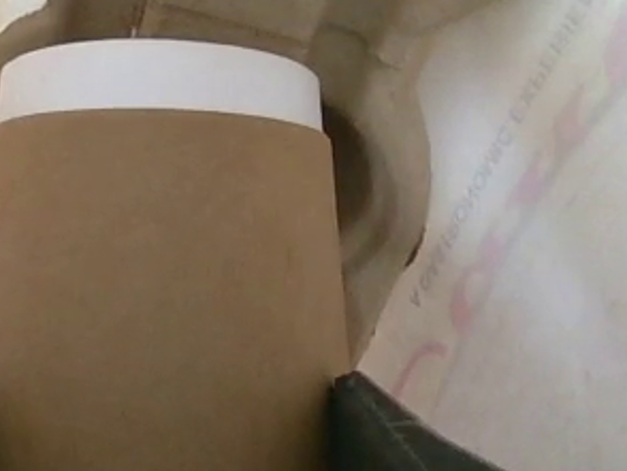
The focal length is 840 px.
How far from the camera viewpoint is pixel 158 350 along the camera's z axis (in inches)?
4.44

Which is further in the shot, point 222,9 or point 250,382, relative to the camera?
point 222,9

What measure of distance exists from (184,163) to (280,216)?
0.02m

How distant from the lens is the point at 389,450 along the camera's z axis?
0.11 metres

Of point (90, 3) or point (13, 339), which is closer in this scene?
point (13, 339)

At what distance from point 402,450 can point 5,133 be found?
7.7 cm

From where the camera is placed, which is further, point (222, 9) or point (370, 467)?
point (222, 9)

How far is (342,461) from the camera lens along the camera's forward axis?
0.14m

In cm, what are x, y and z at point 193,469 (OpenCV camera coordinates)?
(-1.6, 3.2, 11.1)

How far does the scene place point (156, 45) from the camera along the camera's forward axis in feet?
0.41

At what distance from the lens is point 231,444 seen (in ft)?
0.37

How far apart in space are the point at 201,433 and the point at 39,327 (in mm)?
28

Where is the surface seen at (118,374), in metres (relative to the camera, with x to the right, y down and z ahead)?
(-0.027, 0.019, 0.111)

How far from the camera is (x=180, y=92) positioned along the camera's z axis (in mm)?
122

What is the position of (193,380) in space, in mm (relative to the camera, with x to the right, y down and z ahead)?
(-17, 20, 113)

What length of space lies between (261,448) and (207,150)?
4.4 cm

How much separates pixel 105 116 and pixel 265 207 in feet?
0.09

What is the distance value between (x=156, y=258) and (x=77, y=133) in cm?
2.3

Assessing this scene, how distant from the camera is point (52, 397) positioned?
11.2 cm

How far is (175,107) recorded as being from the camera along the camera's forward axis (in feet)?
0.40

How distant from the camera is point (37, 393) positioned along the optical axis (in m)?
0.11
